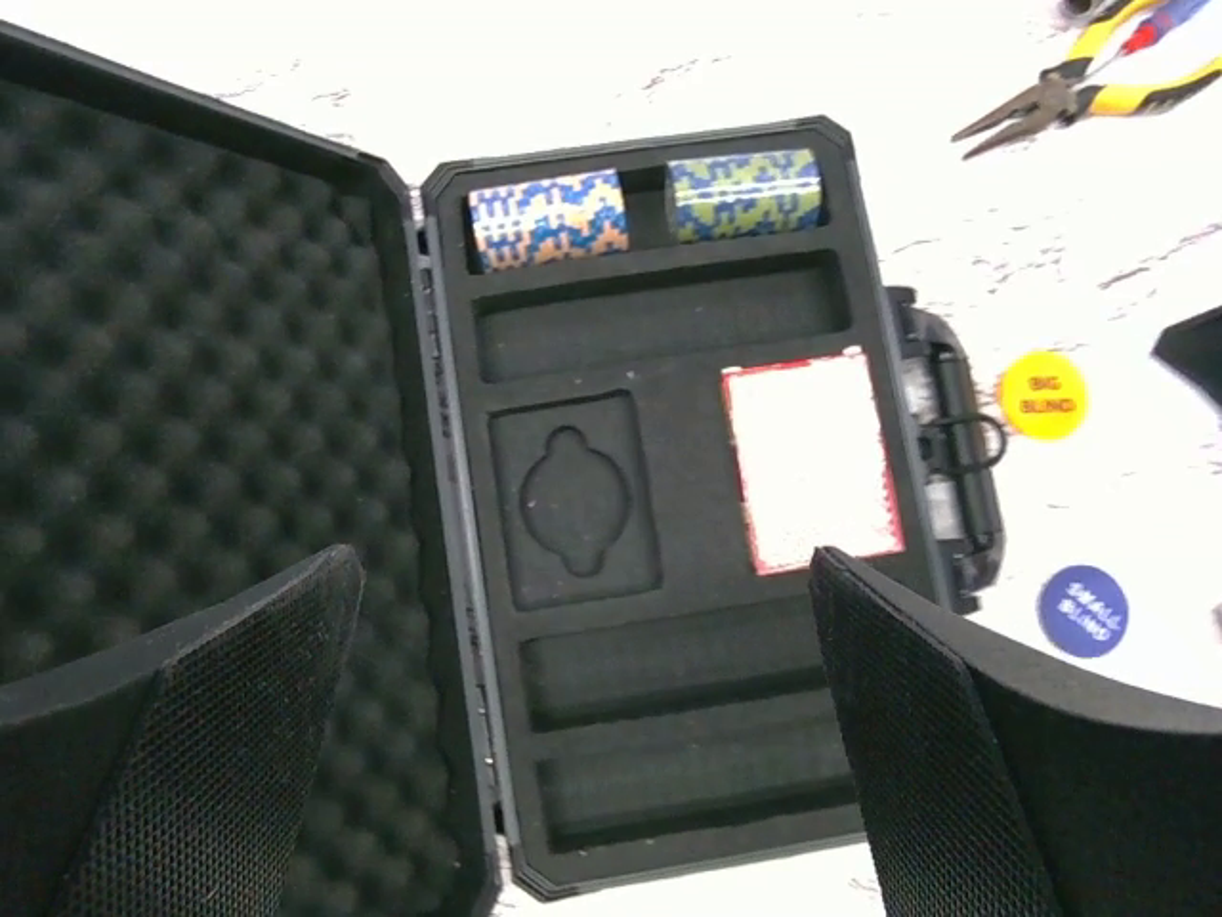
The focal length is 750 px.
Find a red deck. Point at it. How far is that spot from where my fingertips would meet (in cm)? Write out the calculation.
Where the fingertips would meet: at (583, 562), depth ≈ 14.9 cm
Red deck: at (812, 465), depth ≈ 33.0 cm
Forward = object depth - fingertip depth = 33.0 - 14.9 = 18.1 cm
Right of the fingertips ≈ 9.3 cm
Down from the fingertips ≈ -2.0 cm
Distance = √(forward² + right² + down²) = √(18.1² + 9.3² + (-2.0)²) = 20.4 cm
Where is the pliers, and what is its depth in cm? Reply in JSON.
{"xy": [1053, 96], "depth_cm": 41.1}
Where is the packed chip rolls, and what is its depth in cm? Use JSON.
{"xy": [548, 218], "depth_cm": 33.3}
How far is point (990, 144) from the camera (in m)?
0.412
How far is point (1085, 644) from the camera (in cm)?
38.4
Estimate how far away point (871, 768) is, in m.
0.117
